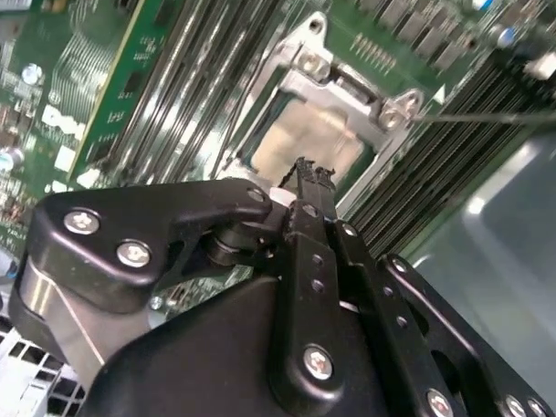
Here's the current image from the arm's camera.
### Camera-wise, the spot at pixel (544, 122) or the spot at pixel (363, 295), which is closer?
The spot at pixel (363, 295).

### Camera-wise, the spot at pixel (508, 15) or the spot at pixel (521, 148), which is closer?
The spot at pixel (508, 15).

### Find the distance between the spot at pixel (389, 46) and the camera.
About 15.4 centimetres.

### How far is the spot at pixel (512, 263) from the spot at pixel (544, 122)?
About 7.2 centimetres.

### how far apart the spot at pixel (521, 148) and the spot at pixel (363, 295)
About 14.4 centimetres.

### What's the straight distance from the spot at pixel (389, 46) over to the spot at pixel (508, 15)?
About 5.0 centimetres.

